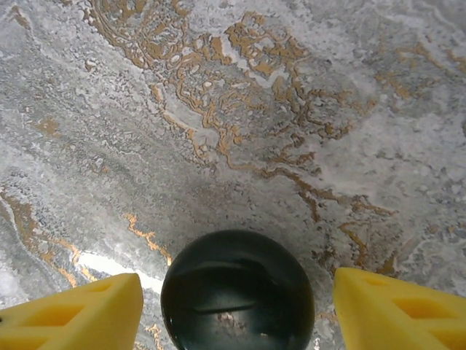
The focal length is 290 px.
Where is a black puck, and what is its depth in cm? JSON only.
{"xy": [237, 293], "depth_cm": 8.0}
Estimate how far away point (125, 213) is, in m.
0.107
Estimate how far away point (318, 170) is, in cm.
9.1
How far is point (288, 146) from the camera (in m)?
0.091
